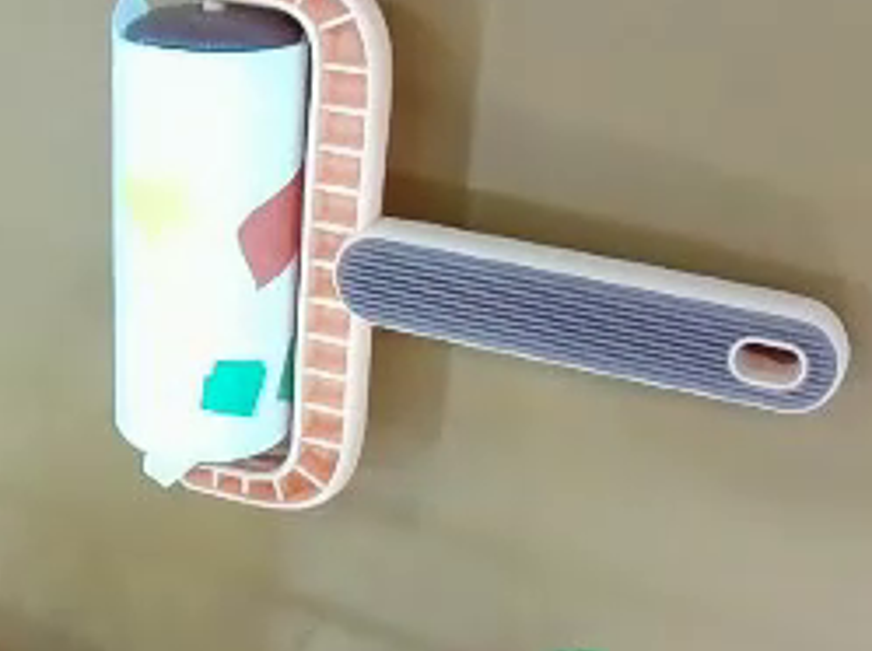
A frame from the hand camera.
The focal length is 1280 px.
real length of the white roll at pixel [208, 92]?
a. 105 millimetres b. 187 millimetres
a.
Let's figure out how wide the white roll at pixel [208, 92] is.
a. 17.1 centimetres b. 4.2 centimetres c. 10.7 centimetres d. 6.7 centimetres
b.
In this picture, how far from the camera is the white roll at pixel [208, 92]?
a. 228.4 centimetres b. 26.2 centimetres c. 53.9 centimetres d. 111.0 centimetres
b.
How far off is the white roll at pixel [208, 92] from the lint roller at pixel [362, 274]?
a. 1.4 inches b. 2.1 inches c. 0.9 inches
b.
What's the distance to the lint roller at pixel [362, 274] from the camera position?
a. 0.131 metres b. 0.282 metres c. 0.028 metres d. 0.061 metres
b.
